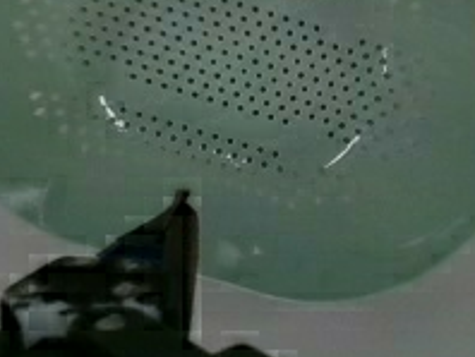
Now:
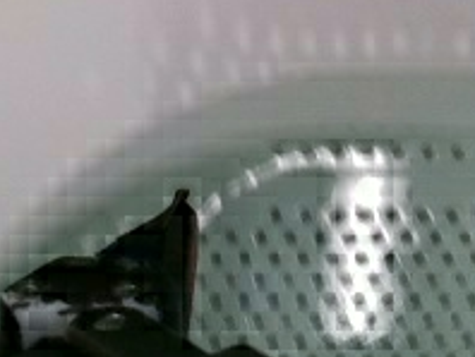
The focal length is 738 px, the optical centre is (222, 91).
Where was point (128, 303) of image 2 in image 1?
on the gripper
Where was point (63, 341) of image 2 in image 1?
on the gripper
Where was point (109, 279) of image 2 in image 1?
on the gripper
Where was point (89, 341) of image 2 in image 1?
on the gripper
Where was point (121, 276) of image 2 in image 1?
on the gripper
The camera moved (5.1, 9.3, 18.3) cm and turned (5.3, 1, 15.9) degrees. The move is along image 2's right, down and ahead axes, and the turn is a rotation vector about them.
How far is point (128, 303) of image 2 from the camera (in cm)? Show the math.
In image 1: it moves with the camera, so can't triangulate
Depth ≈ 10.8 cm
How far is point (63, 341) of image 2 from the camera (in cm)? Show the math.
In image 1: it moves with the camera, so can't triangulate
Depth ≈ 10.2 cm
